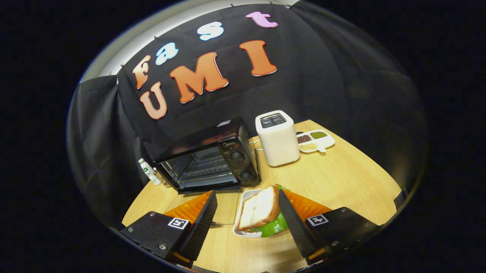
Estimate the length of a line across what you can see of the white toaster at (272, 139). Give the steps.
Real size ≈ 10.7 cm
Edge pixels: (260, 143), (296, 133)
Size in pixels = sqrt((296 - 260)^2 + (143 - 133)^2) = 37 px
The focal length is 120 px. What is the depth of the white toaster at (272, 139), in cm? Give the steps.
Depth = focal length * real size / size in pixels = 120 * 10.7 / 37 = 34.7 cm
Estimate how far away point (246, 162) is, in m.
0.29
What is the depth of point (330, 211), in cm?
6.5
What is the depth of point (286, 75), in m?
0.58
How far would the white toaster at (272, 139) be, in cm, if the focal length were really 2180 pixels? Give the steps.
Depth = focal length * real size / size in pixels = 2180 * 10.7 / 37 = 630.4 cm
